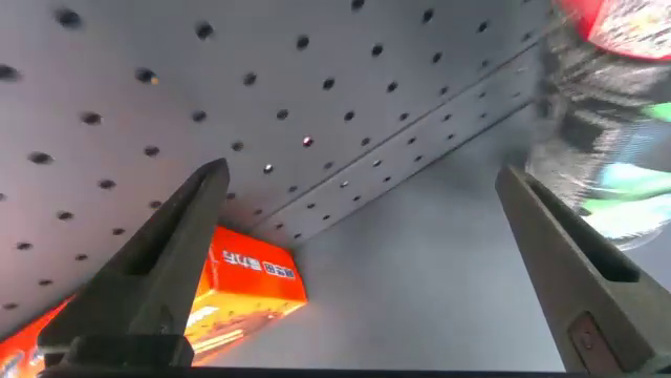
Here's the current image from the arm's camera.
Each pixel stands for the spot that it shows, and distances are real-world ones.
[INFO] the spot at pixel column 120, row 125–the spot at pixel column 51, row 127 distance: 21 mm
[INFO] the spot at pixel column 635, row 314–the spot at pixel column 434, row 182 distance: 173 mm
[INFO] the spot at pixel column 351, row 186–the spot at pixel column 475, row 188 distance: 81 mm
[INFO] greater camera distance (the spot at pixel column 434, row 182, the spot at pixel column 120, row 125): the spot at pixel column 434, row 182
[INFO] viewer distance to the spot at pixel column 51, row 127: 120 mm
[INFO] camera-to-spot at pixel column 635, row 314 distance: 70 mm
